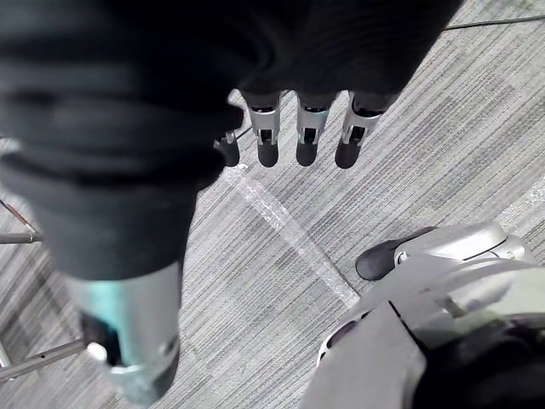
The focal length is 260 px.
I'm checking: the spot at pixel (522,369) further than 15 cm from the camera? nope
I'm checking: the spot at pixel (459,238) further than 13 cm from the camera? yep
I'm checking: the spot at pixel (470,98) further than 100 cm from the camera? nope
I'm checking: the spot at pixel (300,43) further than 2.9 cm from the camera? yep
I'm checking: the spot at pixel (431,265) further than 28 cm from the camera? nope
